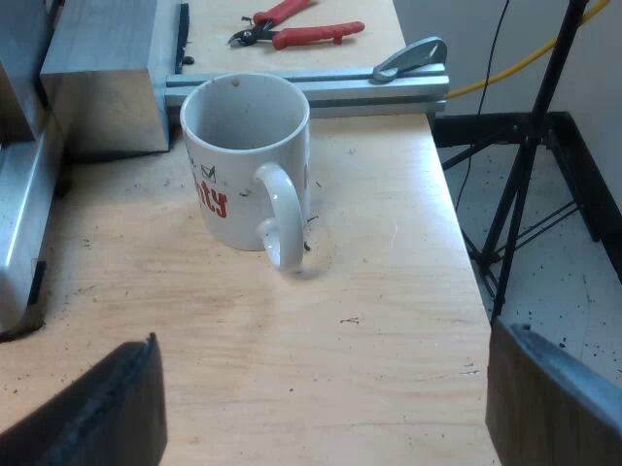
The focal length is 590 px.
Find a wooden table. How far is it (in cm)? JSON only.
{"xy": [390, 311], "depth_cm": 40.5}
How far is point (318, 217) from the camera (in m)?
0.463
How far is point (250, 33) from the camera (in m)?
0.615
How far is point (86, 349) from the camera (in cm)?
39.0
